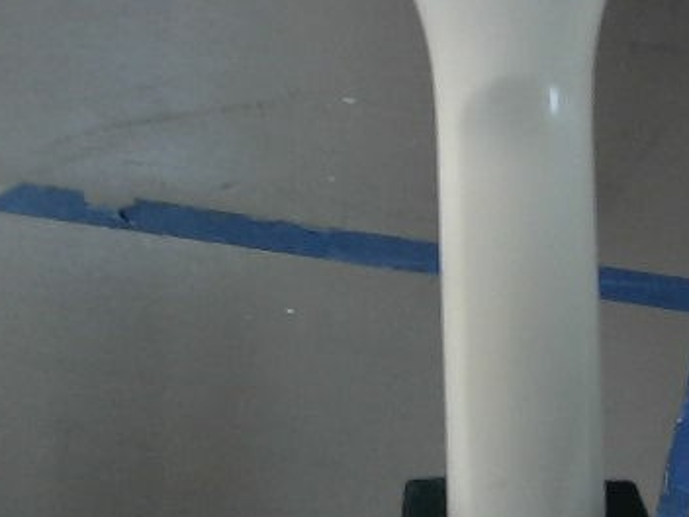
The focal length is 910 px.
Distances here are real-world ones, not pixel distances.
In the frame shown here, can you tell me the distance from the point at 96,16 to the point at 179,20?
24 mm

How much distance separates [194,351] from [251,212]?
4.9cm

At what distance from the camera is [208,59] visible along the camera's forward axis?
26.2 cm

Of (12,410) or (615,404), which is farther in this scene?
(12,410)

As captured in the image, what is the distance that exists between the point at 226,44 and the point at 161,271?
0.072 meters

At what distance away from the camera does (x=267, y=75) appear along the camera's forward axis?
26.0 cm

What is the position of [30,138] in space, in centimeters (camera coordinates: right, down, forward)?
(-9.3, -3.6, 28.1)

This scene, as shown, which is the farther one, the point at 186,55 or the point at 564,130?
the point at 186,55

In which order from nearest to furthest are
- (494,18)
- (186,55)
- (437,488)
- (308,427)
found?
(494,18), (437,488), (186,55), (308,427)

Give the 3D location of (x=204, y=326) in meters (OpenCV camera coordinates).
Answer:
(-0.042, 0.020, 0.285)

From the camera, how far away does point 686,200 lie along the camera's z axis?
0.798 feet

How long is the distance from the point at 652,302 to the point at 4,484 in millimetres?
217

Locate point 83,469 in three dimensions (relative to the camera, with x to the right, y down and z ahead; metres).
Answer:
(-0.083, 0.068, 0.308)

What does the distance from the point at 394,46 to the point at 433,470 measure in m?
0.129

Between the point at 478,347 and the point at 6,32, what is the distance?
0.666 feet

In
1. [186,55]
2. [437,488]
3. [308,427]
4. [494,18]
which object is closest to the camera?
[494,18]

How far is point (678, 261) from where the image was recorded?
0.248m

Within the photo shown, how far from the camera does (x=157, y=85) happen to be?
26.8cm

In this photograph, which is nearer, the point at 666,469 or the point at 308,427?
the point at 666,469

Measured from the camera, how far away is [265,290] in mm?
278

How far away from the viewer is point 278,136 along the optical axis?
26.4cm

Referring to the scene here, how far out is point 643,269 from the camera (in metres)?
0.251

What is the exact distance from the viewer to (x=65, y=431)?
306 mm
